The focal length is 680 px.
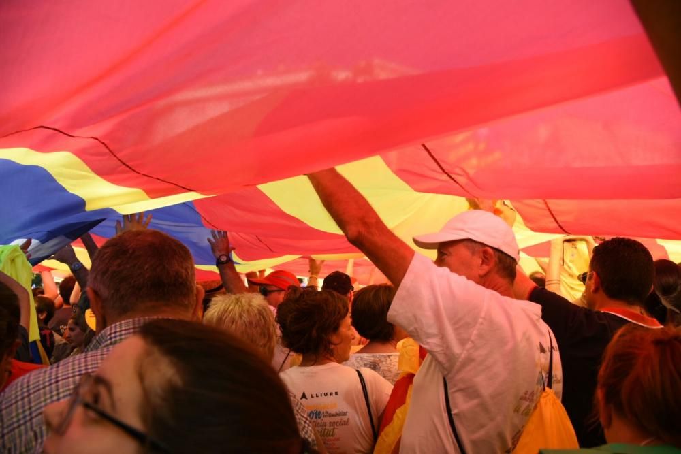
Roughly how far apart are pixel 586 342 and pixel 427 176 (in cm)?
101

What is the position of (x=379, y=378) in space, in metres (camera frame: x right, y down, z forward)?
(0.17, 0.67, 3.00)

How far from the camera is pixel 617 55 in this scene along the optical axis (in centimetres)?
163

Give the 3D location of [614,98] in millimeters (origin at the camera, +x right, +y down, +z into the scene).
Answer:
(918, -431, 2262)

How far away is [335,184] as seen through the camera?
2174 mm

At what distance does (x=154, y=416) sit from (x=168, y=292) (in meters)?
1.09

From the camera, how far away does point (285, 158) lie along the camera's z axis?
2.20m

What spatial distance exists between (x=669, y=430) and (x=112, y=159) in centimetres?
184

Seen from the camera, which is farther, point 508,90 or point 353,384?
point 353,384

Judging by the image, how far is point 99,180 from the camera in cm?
254

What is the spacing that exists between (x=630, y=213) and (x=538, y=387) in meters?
1.79

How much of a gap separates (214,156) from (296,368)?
1168mm

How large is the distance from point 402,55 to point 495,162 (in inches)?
42.6

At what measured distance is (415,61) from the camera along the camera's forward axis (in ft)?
5.75

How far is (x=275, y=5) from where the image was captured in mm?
1680

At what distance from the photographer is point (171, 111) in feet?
6.67

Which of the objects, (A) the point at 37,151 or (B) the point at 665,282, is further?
(B) the point at 665,282

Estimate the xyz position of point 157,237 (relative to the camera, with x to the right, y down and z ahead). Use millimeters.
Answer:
(-539, 30, 1989)

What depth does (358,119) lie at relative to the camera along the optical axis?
198 centimetres

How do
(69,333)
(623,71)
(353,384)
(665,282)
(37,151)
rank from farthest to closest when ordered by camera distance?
(69,333), (665,282), (353,384), (37,151), (623,71)

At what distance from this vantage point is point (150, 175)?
7.82 feet

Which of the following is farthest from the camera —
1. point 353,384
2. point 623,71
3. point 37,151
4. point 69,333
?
point 69,333
